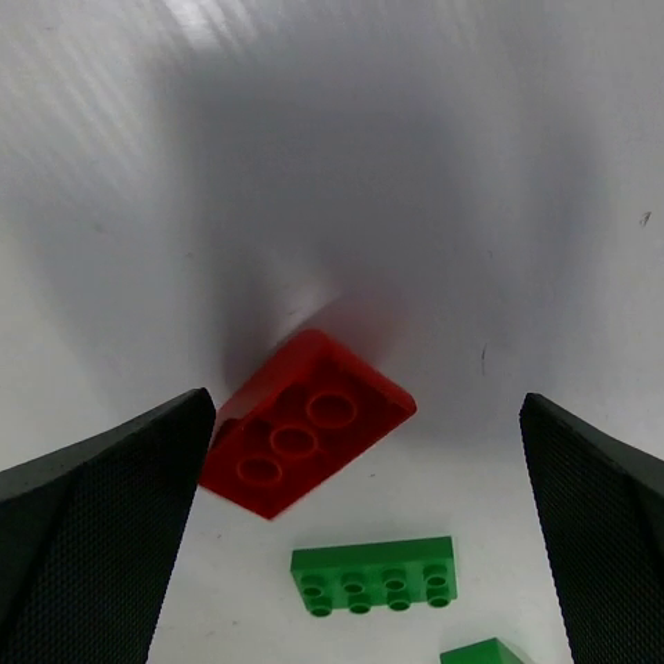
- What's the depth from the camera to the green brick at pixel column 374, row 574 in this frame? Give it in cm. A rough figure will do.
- Its depth is about 21 centimeters.
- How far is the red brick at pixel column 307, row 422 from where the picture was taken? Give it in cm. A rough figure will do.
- Depth: 14 centimeters.
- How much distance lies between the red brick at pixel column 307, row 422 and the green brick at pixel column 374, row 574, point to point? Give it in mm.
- About 100 millimeters, straight-line.
